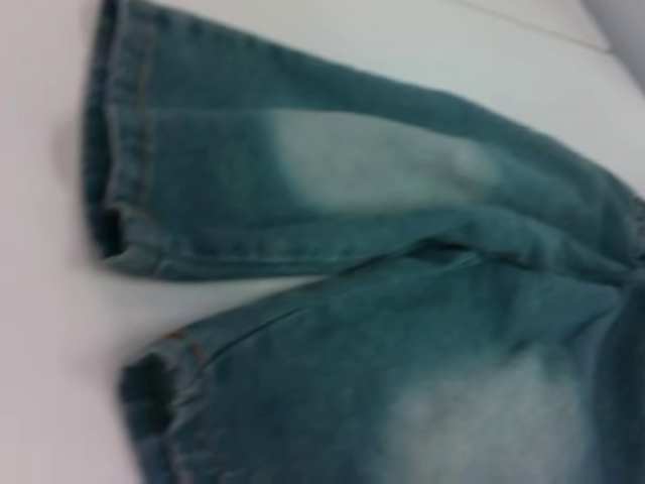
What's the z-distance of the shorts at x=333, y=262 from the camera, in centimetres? About 32 centimetres from the camera.
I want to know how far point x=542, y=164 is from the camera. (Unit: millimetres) 460 millimetres from the camera.
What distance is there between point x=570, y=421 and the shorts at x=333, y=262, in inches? I'd say 7 inches.
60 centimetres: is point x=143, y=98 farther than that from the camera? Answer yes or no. No.
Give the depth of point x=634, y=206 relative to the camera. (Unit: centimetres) I'd estimate 52 centimetres.
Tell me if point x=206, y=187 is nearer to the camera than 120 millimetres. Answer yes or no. No.
